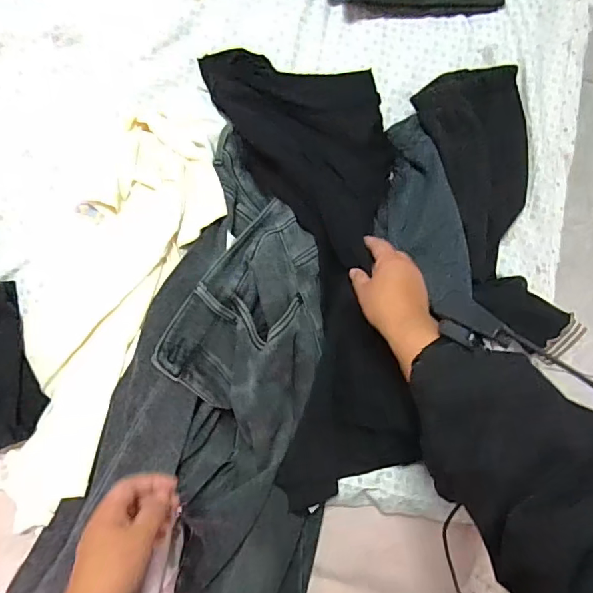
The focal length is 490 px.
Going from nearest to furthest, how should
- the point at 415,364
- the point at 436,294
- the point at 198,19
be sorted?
the point at 415,364 → the point at 436,294 → the point at 198,19

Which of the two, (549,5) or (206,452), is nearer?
(206,452)

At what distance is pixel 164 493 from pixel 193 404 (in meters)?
0.12

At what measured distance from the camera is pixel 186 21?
2.204 ft

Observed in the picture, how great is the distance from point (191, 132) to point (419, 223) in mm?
312

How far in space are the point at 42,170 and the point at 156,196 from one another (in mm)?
152

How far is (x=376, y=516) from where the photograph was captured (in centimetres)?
66.7

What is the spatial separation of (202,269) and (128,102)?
251 millimetres

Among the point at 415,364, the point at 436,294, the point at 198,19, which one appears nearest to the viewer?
the point at 415,364

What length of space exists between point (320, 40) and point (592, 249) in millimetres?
1014

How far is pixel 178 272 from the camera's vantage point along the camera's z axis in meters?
0.61

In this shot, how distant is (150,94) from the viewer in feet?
2.18

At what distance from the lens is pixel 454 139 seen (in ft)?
2.06

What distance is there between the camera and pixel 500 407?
1.157ft

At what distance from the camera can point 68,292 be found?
0.65 metres

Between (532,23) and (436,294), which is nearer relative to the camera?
(436,294)

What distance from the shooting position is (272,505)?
0.63 m

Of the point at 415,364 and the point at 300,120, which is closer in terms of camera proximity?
the point at 415,364

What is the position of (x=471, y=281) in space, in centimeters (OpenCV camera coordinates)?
(22.3, -1.9, 61.7)

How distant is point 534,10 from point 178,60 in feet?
1.67

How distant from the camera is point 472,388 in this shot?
380 millimetres

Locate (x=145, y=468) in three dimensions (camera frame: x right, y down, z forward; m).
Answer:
(-0.181, 0.208, 0.602)

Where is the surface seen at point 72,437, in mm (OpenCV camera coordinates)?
(-272, 171, 612)
